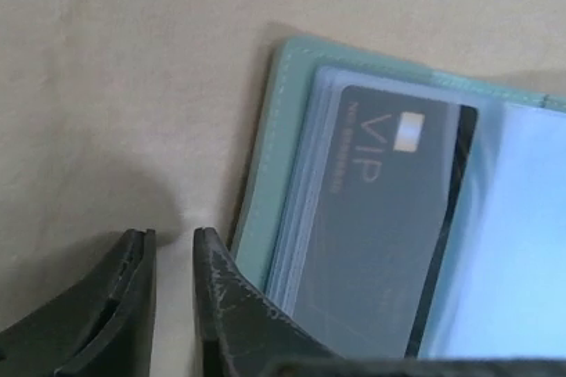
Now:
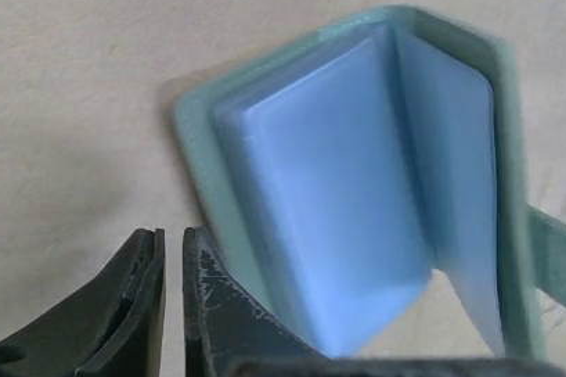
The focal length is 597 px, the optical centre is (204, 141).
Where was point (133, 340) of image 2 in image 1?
on the gripper
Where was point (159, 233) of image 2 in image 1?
on the gripper
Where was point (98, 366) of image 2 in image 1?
on the gripper
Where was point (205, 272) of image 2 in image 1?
on the gripper
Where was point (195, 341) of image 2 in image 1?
on the gripper
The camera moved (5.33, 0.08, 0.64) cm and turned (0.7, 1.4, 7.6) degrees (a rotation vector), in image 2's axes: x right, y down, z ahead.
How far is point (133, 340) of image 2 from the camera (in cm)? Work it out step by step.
Same point in image 1: it moves with the camera, so can't triangulate
Estimated depth ≈ 8.4 cm
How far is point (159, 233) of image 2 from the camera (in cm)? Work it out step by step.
Same point in image 1: it moves with the camera, so can't triangulate
Estimated depth ≈ 14.0 cm
